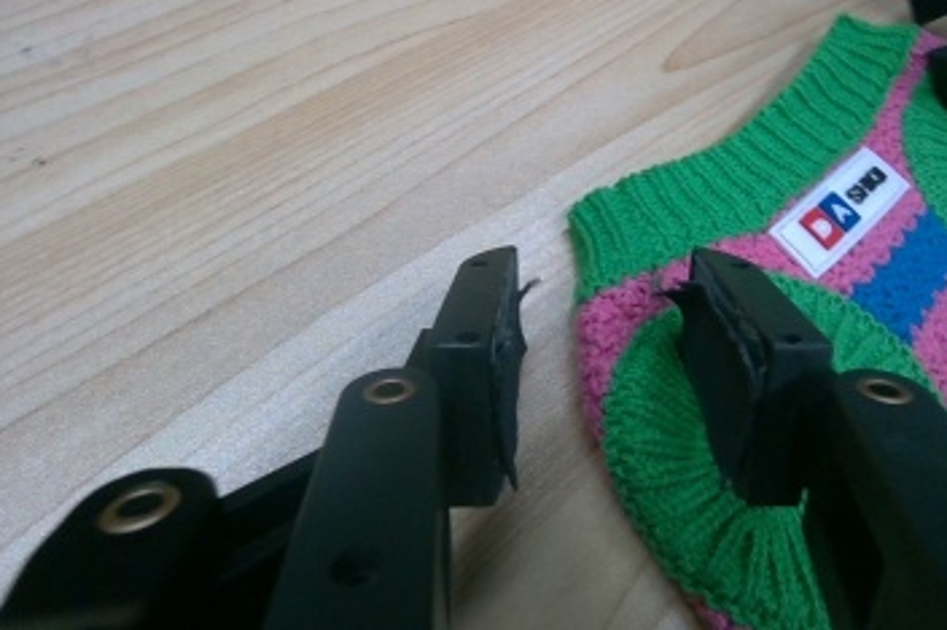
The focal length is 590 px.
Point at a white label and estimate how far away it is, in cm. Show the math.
Location: (824, 224)
Edges: (817, 187), (864, 235)
Size in the image = sqrt((864 - 817)**2 + (235 - 187)**2) = 67 px
Physical size ~ 1.4 cm
Distance = focal length * physical size / size in the image = 590 * 1.4 / 67 = 12.3 cm
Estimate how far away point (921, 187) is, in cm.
13.4
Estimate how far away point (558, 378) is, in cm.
10.9
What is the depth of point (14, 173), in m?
0.111
